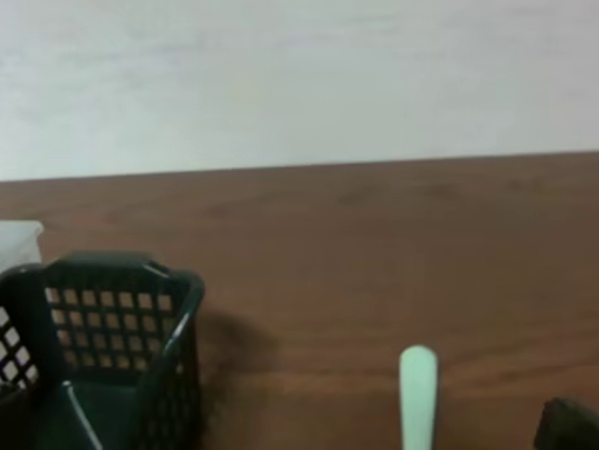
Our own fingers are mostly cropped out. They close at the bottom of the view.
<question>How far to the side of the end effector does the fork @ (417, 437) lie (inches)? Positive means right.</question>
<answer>2.9</answer>
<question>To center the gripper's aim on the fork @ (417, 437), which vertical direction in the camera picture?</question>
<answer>down</answer>
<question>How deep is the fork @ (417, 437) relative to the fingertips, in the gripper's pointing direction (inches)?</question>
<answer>5.8</answer>
